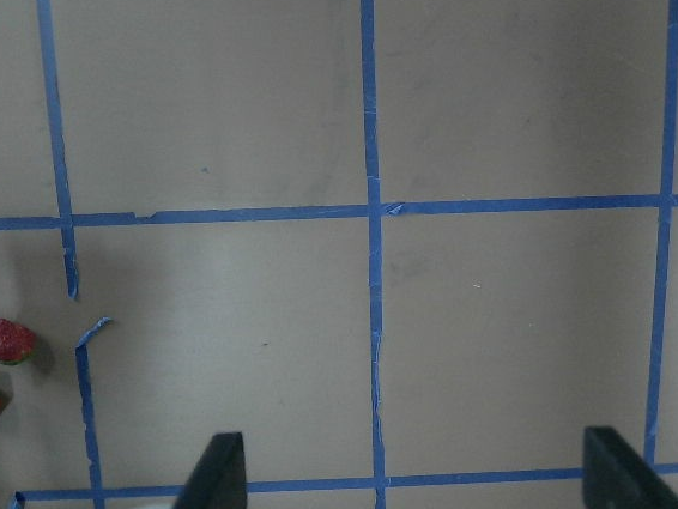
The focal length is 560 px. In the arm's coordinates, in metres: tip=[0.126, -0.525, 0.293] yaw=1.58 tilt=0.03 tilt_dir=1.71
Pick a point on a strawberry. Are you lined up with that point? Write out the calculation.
Strawberry: pixel (13, 341)
Spot straight below the gripper: (375, 278)
Offset right in the image ≈ -0.279 m
Offset up in the image ≈ -0.036 m
Image right, in the arm's axes = (cos(yaw), sin(yaw)) = (cos(1.58), sin(1.58)) = (-0.009, 1.000)
Image up, in the arm's axes = (-sin(yaw), cos(yaw)) = (-1.000, -0.009)
Move = offset right × image right + offset up × image up = -0.279 × (-0.009, 1.000) + (-0.036) × (-1.000, -0.009) = (0.039, -0.279) m
New position = tip + move = (0.126, -0.525) + (0.039, -0.279) = (0.165, -0.804) m
Length of the move = √(0.039² + (-0.279)²) = 0.282 m
Lined up (within 0.02 m)? 0.282 ≥ 0.02, so no
